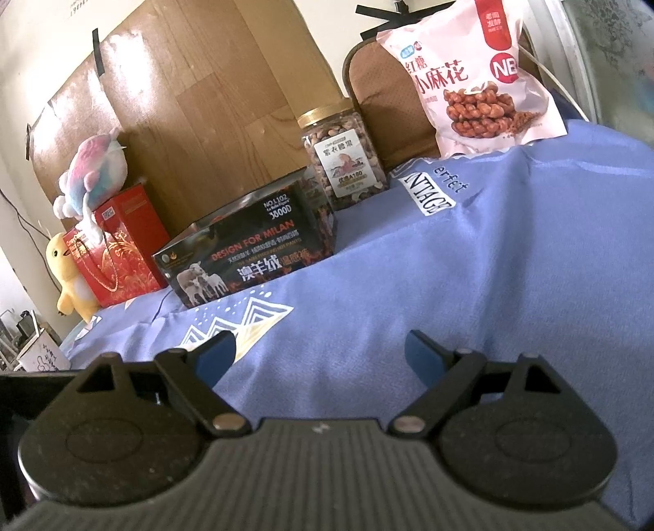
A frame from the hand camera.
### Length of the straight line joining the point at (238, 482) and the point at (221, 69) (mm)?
561

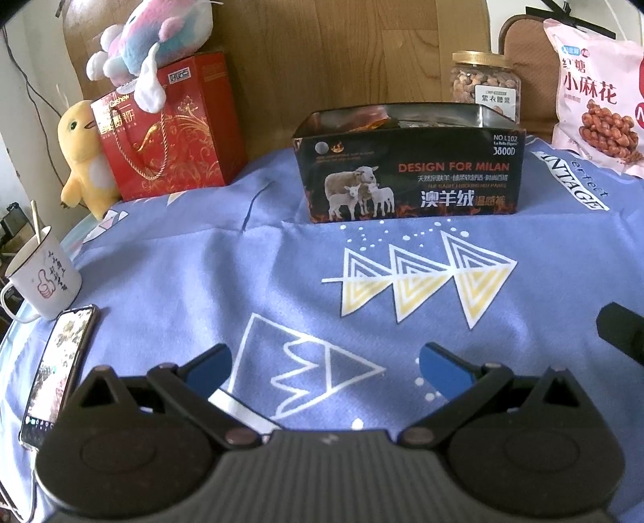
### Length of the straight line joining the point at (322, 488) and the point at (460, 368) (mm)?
73

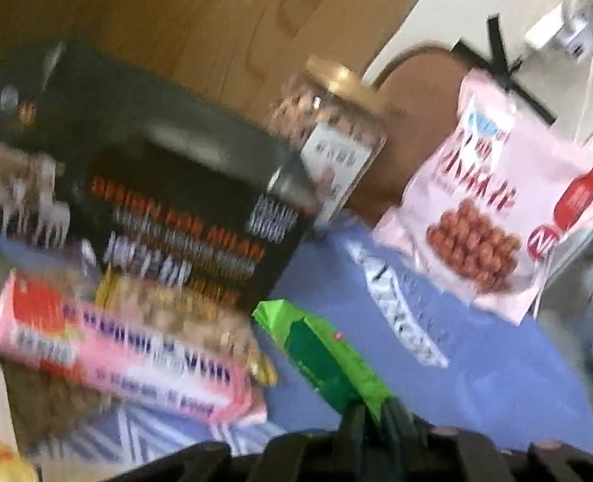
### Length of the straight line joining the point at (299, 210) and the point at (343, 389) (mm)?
123

